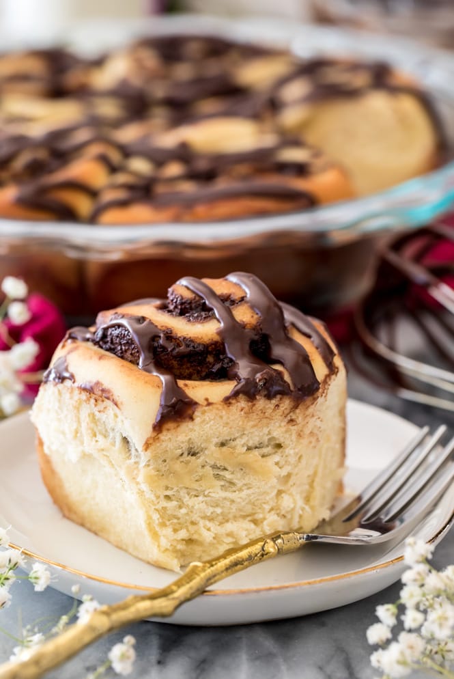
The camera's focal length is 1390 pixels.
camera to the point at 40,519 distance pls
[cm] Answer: About 38.9 cm from the camera.
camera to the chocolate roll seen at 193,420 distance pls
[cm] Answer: About 35.7 cm from the camera.
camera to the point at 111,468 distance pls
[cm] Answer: About 37.3 cm from the camera.
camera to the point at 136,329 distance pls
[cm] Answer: About 37.1 cm from the camera.
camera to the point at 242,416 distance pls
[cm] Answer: About 36.1 cm from the camera.
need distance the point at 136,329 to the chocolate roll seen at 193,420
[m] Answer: About 0.031 m, straight-line.
